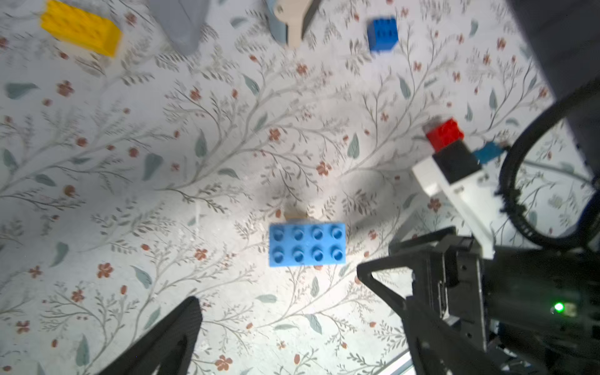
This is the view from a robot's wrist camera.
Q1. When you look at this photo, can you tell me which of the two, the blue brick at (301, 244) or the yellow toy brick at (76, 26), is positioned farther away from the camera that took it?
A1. yellow toy brick

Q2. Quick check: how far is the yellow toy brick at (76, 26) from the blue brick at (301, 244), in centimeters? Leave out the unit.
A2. 33

